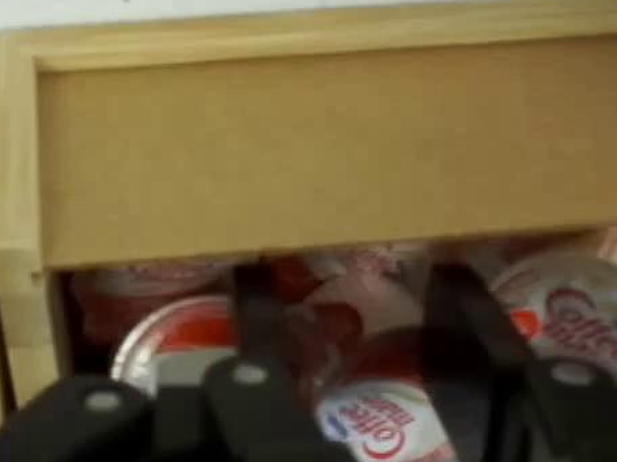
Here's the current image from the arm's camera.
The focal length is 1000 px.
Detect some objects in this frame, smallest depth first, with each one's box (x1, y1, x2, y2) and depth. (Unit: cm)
1. white coffee creamer cup: [304, 270, 424, 351], 16.9 cm
2. white coffee creamer cup: [88, 258, 239, 298], 17.9 cm

